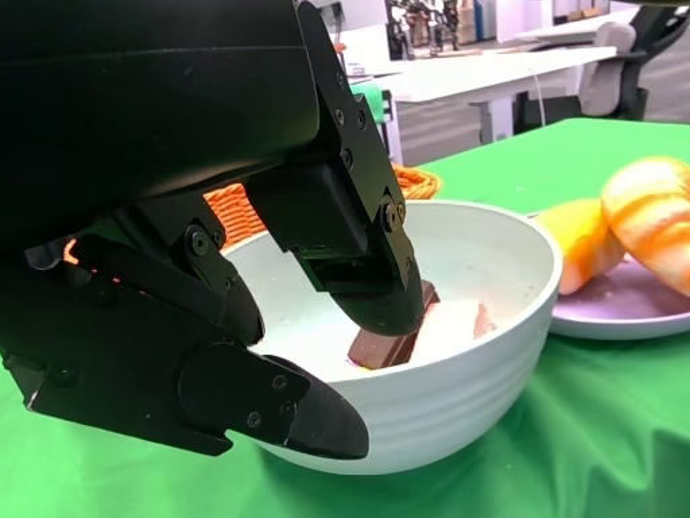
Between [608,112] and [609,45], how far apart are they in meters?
0.211

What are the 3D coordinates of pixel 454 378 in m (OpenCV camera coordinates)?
(0.039, 0.043, 0.189)

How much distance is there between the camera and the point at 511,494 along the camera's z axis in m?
0.244

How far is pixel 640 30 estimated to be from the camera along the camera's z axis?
5.604ft

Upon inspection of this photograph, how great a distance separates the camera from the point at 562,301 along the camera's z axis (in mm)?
384

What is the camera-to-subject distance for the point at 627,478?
0.247 meters

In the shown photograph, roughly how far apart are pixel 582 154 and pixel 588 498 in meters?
0.544

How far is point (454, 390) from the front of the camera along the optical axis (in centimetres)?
19.4

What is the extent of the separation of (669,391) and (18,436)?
0.410 m

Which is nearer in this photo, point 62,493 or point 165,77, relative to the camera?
point 165,77

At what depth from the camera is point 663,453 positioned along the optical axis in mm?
256

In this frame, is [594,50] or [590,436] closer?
[590,436]

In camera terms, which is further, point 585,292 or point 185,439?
point 585,292

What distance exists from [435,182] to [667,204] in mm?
162

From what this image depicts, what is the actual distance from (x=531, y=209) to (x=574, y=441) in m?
0.331

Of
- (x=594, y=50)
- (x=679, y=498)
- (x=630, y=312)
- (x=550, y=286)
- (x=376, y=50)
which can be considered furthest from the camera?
(x=376, y=50)

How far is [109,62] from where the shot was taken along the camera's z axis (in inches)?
2.45

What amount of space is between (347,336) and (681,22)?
1.962 meters

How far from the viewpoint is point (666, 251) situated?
1.032 ft

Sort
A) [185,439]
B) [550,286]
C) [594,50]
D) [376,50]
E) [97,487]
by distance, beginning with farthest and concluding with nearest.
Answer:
[376,50]
[594,50]
[97,487]
[550,286]
[185,439]

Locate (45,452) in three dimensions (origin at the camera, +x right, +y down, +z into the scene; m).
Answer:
(-0.195, 0.125, 0.329)

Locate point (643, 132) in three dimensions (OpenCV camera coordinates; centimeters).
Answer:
(40.4, -17.0, 72.6)

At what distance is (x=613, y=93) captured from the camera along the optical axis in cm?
173.4
